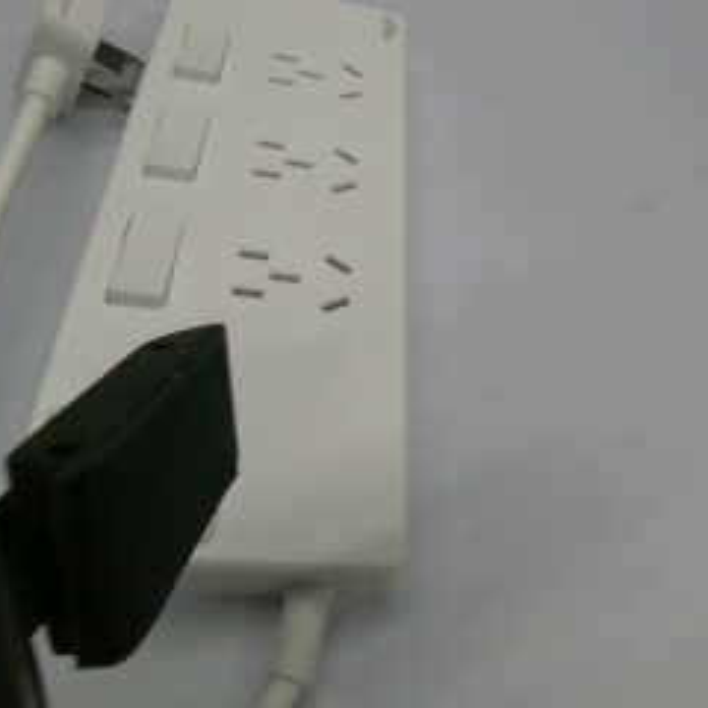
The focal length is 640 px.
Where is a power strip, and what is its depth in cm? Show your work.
Pixel: (249, 237)
Endpoints: (72, 296), (402, 296)
Apparent size = 402 - 72 = 330 px
Actual size: about 8.4 cm
Distance = focal length * actual size / apparent size = 640 * 8.4 / 330 = 16.3 cm
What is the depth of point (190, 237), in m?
0.175
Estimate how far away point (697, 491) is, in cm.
20.4
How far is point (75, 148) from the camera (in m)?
0.210
